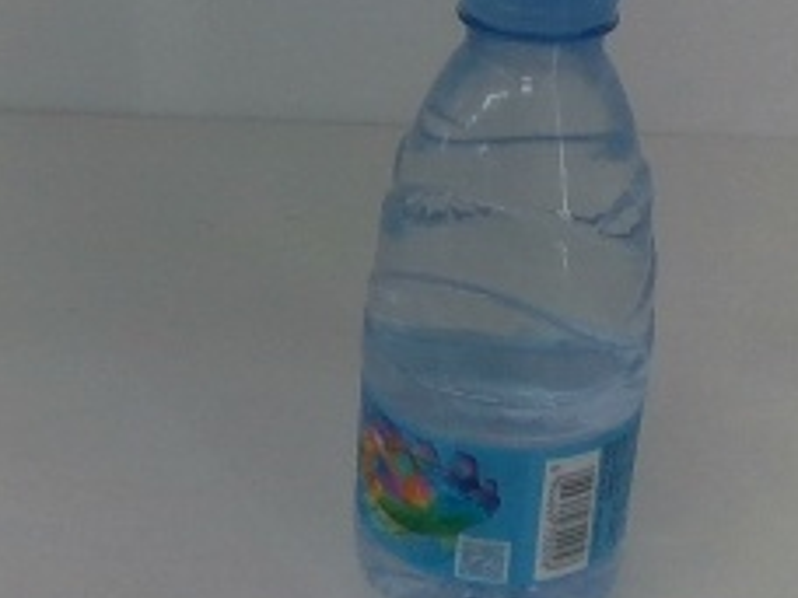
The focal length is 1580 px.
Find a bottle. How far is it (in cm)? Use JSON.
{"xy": [512, 281], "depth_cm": 34.0}
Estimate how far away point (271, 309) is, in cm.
53.0
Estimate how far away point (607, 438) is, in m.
0.35
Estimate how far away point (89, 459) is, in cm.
45.2
